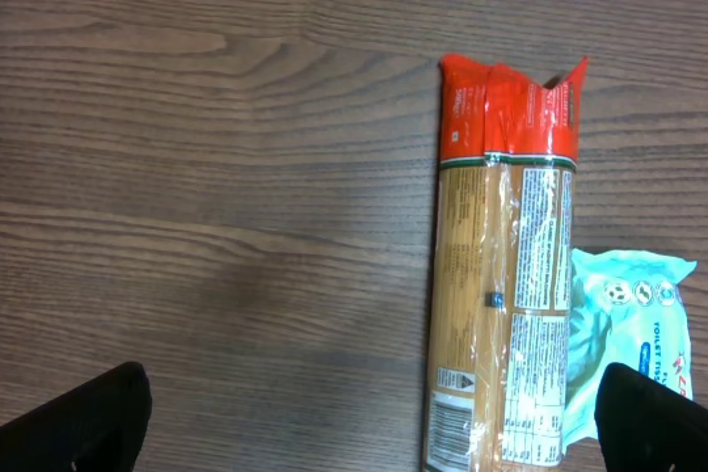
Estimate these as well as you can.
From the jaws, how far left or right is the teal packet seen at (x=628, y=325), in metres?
0.150 right
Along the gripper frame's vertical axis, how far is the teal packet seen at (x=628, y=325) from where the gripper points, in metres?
0.080 down
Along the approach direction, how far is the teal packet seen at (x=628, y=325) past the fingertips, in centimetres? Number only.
12.5
